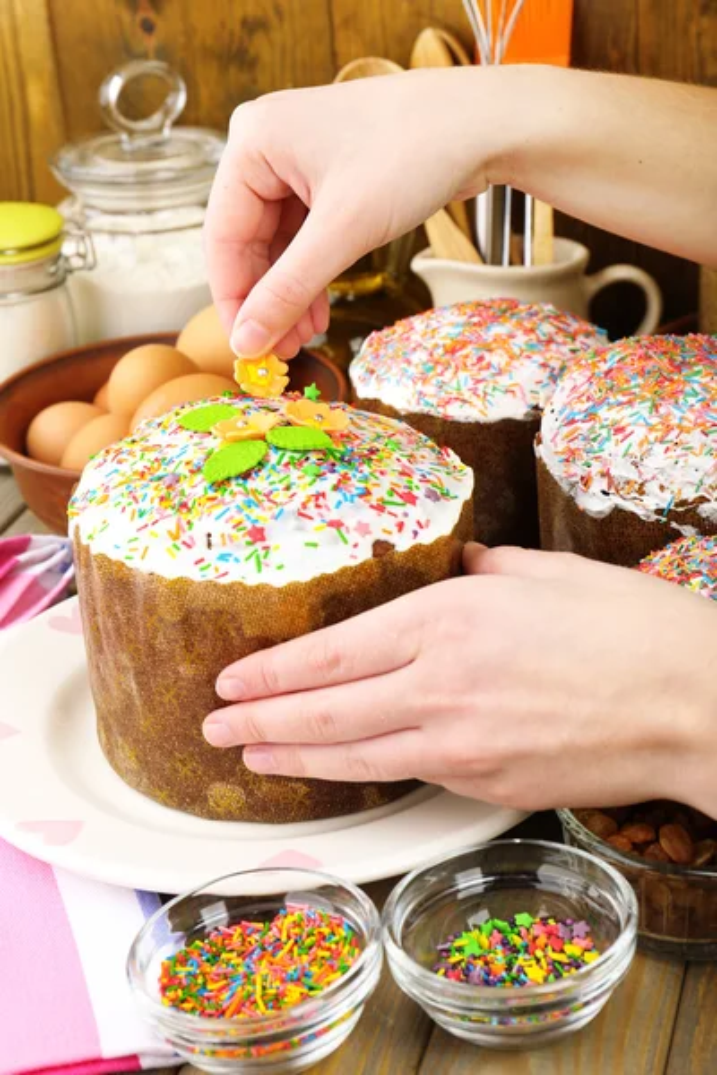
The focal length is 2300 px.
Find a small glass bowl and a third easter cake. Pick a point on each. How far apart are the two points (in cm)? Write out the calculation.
Small glass bowl: at (273, 1029), depth ≈ 75.1 cm
Third easter cake: at (477, 393), depth ≈ 102.9 cm
Gap in the image plane ≈ 23.9 cm
Depth gap = 102.9 - 75.1 = 27.8 cm
Total distance = √(gap in the image plane² + depth gap²) = √(23.9² + 27.8²) = 36.7 cm
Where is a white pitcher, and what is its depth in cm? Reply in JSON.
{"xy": [536, 282], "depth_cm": 118.1}
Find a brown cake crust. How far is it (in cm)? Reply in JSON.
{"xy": [189, 656], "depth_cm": 85.2}
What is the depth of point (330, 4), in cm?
132.7
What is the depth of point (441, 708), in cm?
79.8
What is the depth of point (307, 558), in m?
0.837
